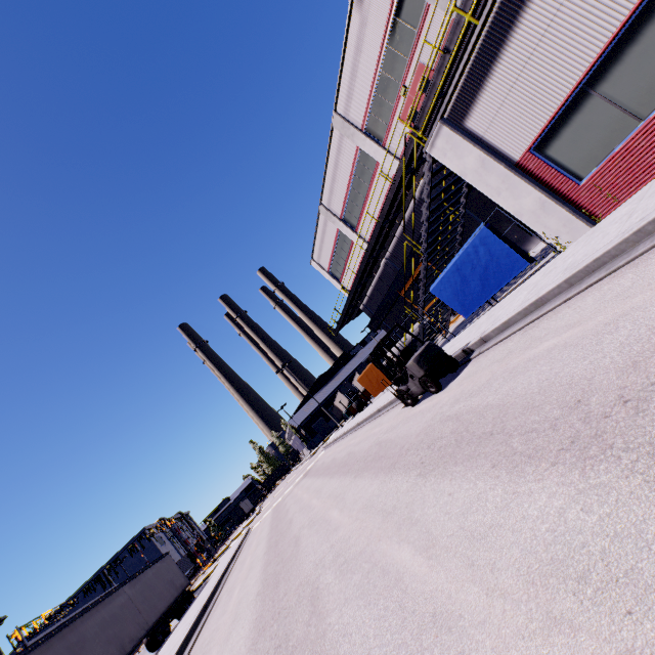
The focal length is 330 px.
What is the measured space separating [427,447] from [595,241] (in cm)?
536

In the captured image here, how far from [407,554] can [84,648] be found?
17464 mm

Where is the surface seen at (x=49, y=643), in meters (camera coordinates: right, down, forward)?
(-10.22, 11.61, 12.05)

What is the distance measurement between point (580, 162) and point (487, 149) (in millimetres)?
2199

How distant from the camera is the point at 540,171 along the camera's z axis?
332 inches

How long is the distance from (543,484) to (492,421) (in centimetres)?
194

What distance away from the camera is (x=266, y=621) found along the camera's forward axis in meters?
5.93

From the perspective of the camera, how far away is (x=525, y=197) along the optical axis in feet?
29.0

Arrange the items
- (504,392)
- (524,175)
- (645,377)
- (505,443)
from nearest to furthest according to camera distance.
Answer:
(645,377)
(505,443)
(504,392)
(524,175)

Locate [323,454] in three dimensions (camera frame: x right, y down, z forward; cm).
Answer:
(-34, 1213, 3117)

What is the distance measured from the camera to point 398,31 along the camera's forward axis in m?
16.2

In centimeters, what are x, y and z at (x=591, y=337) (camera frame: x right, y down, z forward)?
(329, 12, 409)

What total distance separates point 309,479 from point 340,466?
937 centimetres

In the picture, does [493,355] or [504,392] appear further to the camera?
[493,355]

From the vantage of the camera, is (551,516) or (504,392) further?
(504,392)

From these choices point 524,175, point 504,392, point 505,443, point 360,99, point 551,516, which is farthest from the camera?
point 360,99

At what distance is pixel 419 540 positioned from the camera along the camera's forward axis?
12.1ft

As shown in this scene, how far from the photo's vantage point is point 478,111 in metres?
8.56

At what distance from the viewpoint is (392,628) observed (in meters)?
2.86

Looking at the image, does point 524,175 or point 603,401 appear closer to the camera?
point 603,401

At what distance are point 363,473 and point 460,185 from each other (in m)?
11.1

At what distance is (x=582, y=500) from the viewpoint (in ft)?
7.39

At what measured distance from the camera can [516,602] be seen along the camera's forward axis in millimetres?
2066
